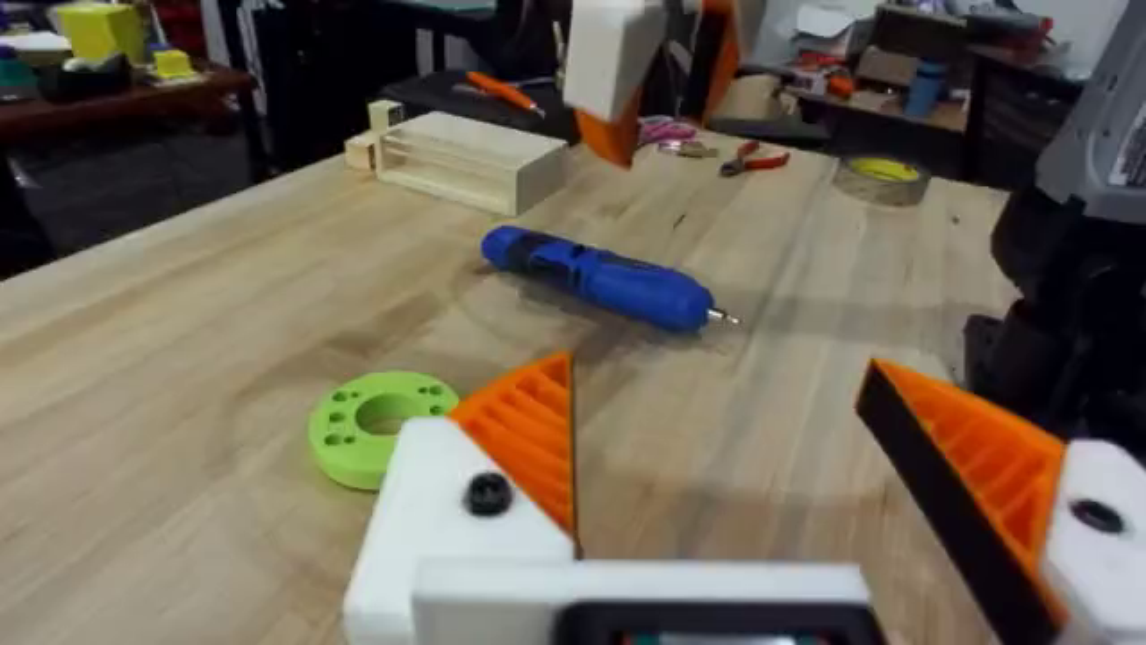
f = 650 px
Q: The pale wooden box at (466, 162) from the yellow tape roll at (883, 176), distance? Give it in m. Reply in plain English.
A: The 3D distance between the pale wooden box at (466, 162) and the yellow tape roll at (883, 176) comes to 0.492 m.
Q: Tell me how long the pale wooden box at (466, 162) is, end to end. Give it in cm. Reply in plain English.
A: The real-world length of the pale wooden box at (466, 162) comes to approximately 20.8 cm.
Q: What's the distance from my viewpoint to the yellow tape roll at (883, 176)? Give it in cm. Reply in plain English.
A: The yellow tape roll at (883, 176) appears at a camera distance of 77.8 cm.
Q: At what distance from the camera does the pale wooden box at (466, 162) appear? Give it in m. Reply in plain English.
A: The depth of the pale wooden box at (466, 162) is 0.699 m.
